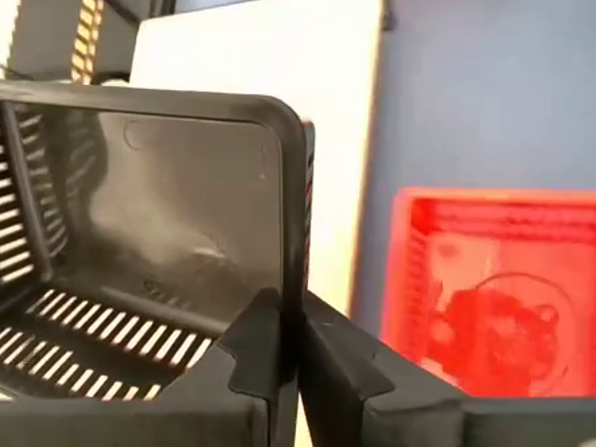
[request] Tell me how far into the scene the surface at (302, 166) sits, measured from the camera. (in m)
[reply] 0.089 m
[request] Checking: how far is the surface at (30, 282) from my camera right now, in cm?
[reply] 18.9 cm
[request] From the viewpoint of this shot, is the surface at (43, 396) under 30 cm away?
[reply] yes
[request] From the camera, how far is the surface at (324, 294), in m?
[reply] 0.257 m
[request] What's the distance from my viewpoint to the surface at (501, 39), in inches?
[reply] 11.5 in
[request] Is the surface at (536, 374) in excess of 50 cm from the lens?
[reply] no
